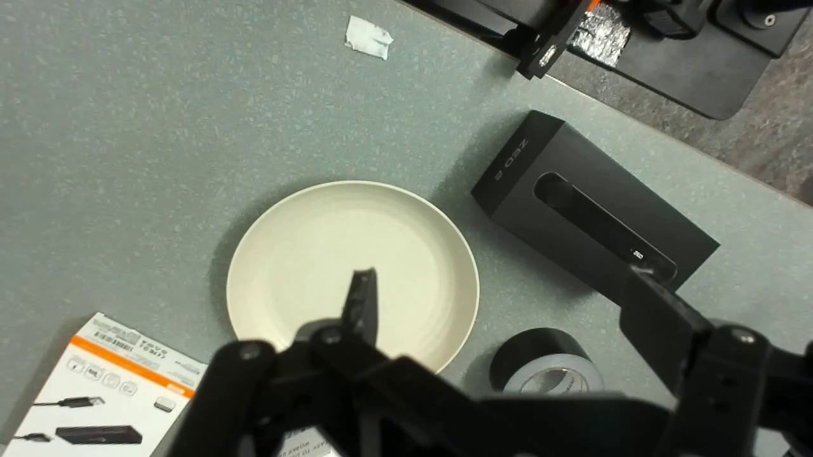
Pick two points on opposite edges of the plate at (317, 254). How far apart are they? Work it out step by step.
Real size ≈ 24.4 cm
Opposite edges: (234, 252), (479, 287)
Size in pixels = sqrt((479 - 234)^2 + (287 - 252)^2) = 247 px
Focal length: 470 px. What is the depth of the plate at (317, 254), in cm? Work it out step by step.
Depth = focal length * real size / size in pixels = 470 * 24.4 / 247 = 46.4 cm
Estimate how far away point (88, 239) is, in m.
0.463
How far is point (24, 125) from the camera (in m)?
0.419
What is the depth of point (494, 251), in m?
0.502
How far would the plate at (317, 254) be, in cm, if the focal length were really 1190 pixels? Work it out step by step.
Depth = focal length * real size / size in pixels = 1190 * 24.4 / 247 = 117.6 cm
